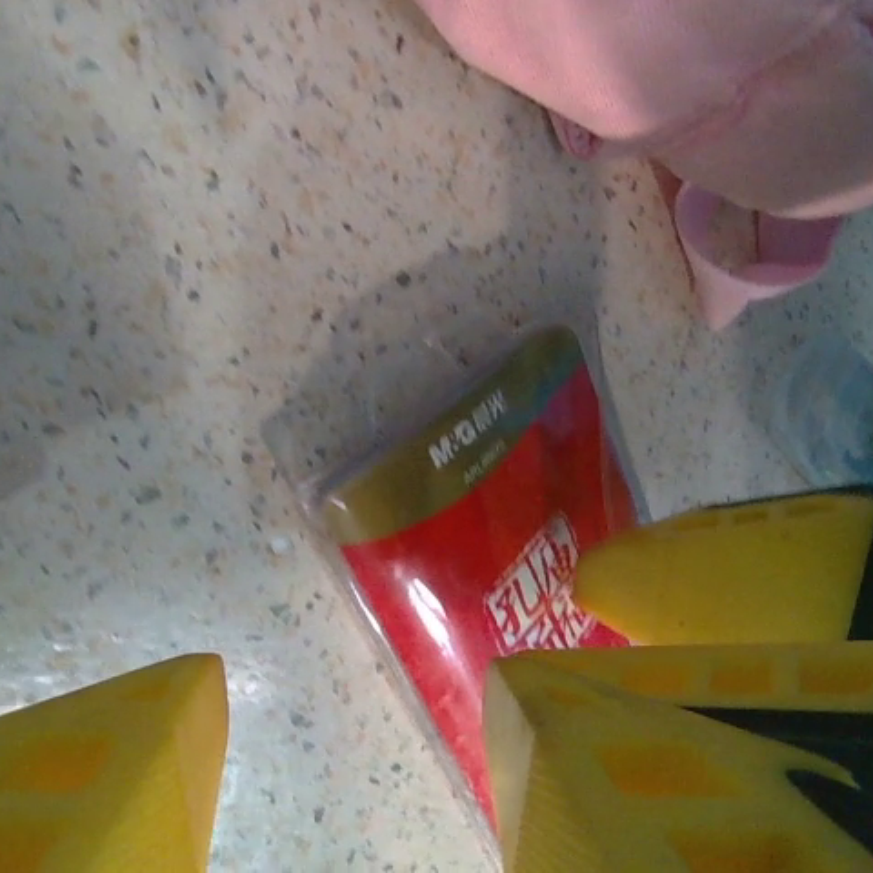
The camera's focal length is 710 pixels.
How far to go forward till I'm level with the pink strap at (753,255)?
0.157 m
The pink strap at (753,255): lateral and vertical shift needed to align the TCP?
right 0.125 m, up 0.023 m
